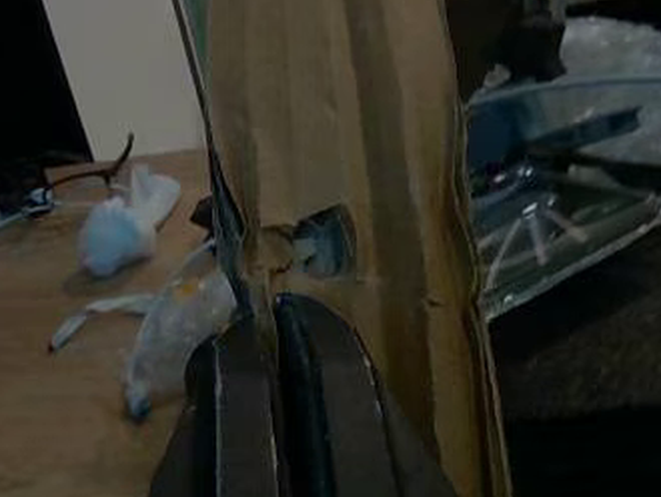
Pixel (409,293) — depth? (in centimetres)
Its depth is about 12.9 centimetres.

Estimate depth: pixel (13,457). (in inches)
I'd say 14.3 inches.

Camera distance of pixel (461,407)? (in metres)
Approximately 0.127 metres.

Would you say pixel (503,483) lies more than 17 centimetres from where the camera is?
Nope.

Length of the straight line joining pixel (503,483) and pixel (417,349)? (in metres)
Around 0.023 metres, point to point.

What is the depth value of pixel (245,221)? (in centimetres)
Estimated at 13.2 centimetres.

